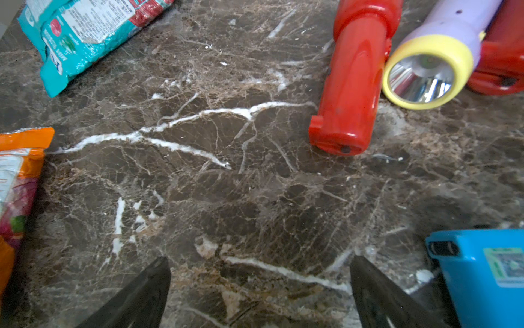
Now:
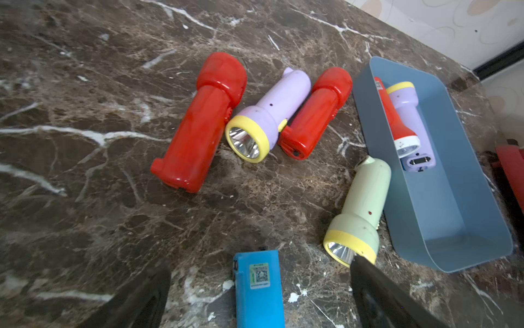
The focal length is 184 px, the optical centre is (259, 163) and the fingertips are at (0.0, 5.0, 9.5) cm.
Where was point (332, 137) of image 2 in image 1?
out of view
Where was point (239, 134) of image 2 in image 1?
[402, 74]
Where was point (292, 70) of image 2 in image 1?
out of view
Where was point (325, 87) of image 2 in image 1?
out of view
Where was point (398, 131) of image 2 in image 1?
out of view
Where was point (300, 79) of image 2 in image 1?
out of view
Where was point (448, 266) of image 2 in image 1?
out of view
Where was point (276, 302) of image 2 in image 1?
out of view
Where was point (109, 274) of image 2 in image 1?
[280, 245]
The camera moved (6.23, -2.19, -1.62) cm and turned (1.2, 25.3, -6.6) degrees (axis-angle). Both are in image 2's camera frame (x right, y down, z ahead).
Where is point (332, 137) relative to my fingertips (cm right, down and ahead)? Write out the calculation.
In image 1: out of view, so can't triangulate
Depth ≈ 25.1 cm
Right of the camera ≈ 9.9 cm
Down from the camera ≈ -3.4 cm
Offset = (right, down, depth) − fingertips = (9.9, -3.4, 25.1) − (0.0, 5.0, 9.5) = (9.9, -8.4, 15.6) cm
Between the fingers? no
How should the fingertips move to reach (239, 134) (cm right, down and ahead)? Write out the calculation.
In image 1: (402, 74)
Lens distortion: small
Corrected for the turn = (402, 74) rotated by (-1.2, -25.3, 6.6) degrees = (306, 105)
Shift in x = 306 − 239 = 67 px
Pixels from centre = 306 − 259 = 47 px
Depth = (focal length × move right − pixels from centre × move ahead) / shift = (184 × 6.23 − 47 × (-1.62)) / 67 = (1146.32 − (-76.14)) / 67 = 1222.46 / 67 = 18.2 cm
Right of the camera ≈ -2.0 cm
Down from the camera ≈ -2.7 cm
Offset = (right, down, depth) − fingertips = (-2.0, -2.7, 18.2) − (0.0, 5.0, 9.5) = (-2.0, -7.7, 8.7) cm
Between the fingers? no
